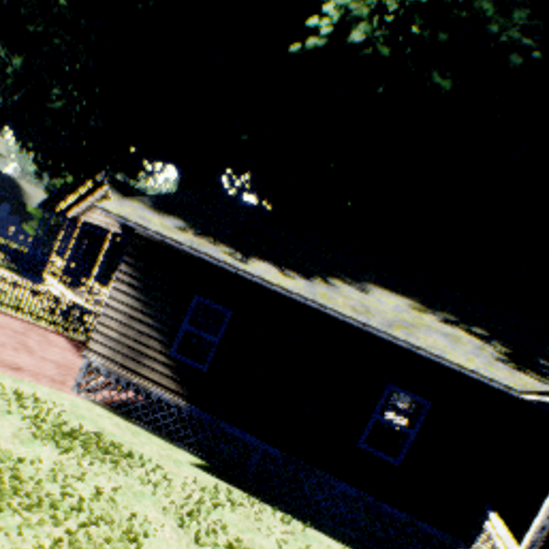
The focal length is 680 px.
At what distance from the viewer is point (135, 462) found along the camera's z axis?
13.1m

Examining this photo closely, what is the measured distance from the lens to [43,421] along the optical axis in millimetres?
13076

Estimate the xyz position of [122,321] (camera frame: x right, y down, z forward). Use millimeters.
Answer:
(-3819, 1265, 16883)

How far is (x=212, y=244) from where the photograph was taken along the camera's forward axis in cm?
1618

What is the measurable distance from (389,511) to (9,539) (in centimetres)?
974

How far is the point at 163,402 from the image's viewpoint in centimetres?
1646

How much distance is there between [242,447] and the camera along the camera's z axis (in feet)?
52.2

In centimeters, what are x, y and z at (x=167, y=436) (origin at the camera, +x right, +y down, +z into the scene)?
(-266, 407, 1629)

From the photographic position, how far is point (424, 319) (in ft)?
53.3

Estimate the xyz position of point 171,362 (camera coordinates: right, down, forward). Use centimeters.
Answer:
(-254, 223, 1648)

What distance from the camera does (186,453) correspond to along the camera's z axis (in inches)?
626

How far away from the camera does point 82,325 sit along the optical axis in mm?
26500

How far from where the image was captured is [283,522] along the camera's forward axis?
1358 cm
